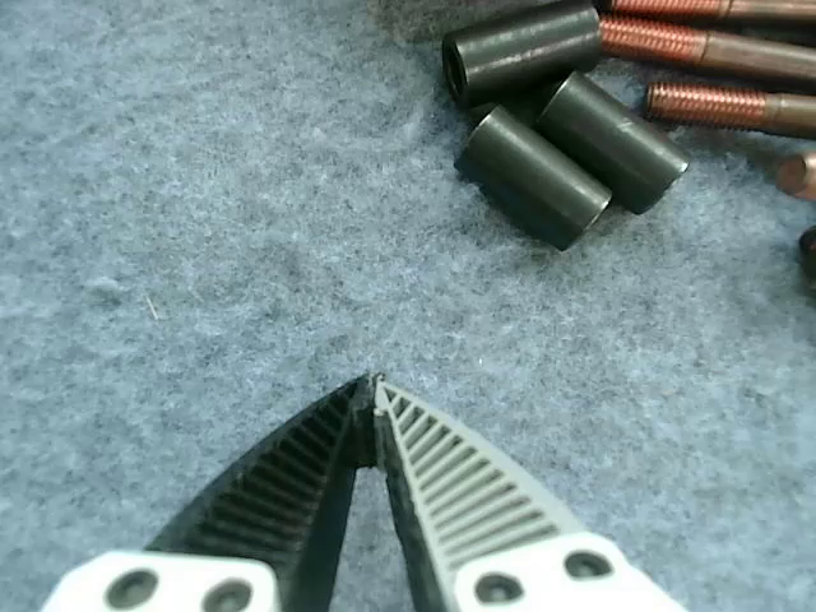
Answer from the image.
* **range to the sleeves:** 13.4 cm.
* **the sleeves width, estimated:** 1.6 cm.
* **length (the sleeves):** 3.4 cm.
